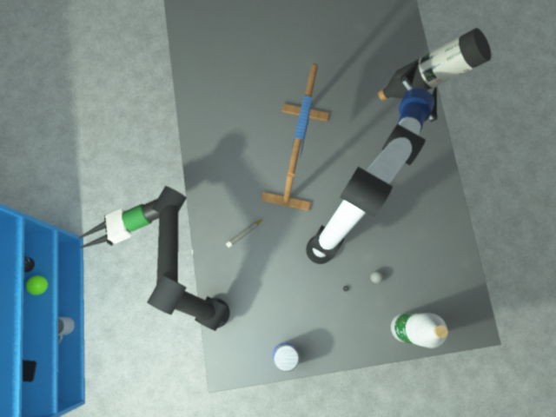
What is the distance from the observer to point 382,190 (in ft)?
2.81

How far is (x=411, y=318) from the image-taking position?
1284 millimetres

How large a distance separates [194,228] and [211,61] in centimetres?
59.8

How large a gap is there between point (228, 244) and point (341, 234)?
18.78 inches

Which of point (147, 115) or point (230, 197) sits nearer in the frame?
point (230, 197)

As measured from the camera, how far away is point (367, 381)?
2.07 meters

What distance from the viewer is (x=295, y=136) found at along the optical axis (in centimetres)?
123.6

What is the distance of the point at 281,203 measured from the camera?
1.51m

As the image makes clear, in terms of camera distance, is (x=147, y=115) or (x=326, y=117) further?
(x=147, y=115)

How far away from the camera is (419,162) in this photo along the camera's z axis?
5.147 feet

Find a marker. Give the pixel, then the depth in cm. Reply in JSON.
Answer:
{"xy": [243, 233], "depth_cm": 148.3}

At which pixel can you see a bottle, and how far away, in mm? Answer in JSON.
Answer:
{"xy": [442, 63], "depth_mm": 1202}

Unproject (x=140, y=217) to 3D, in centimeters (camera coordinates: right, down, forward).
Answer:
(-38.3, 2.5, 129.6)

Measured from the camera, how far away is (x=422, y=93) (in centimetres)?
115.5

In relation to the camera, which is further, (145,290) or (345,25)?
(145,290)

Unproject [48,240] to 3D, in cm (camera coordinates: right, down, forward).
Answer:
(-92.9, 12.8, 188.3)

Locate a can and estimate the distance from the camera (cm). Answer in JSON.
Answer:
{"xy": [285, 357], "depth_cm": 131.5}

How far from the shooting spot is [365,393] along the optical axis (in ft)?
6.74

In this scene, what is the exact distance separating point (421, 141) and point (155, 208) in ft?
2.35

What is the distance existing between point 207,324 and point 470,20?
2151 millimetres
